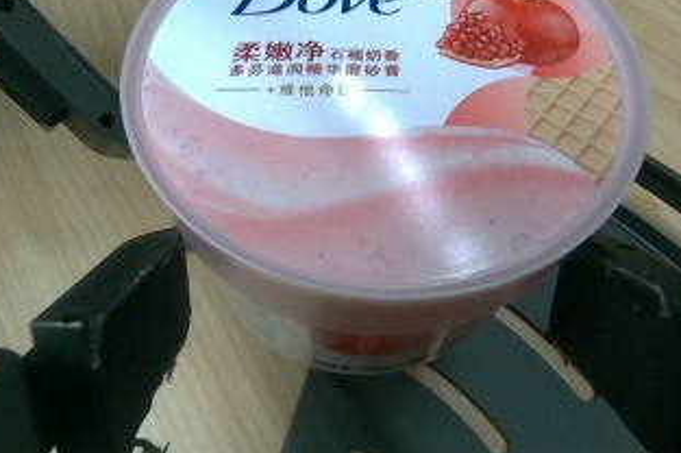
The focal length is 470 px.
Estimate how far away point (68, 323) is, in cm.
5.8
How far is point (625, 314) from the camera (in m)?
0.073
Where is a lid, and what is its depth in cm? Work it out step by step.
Pixel: (386, 120)
Opposite edges: (129, 132), (645, 132)
Size in pixels = 645 - 129 = 516 px
True size ≈ 7.8 cm
Depth = focal length × true size / size in pixels = 470 × 7.8 / 516 = 7.1 cm
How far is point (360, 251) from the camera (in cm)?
6.2
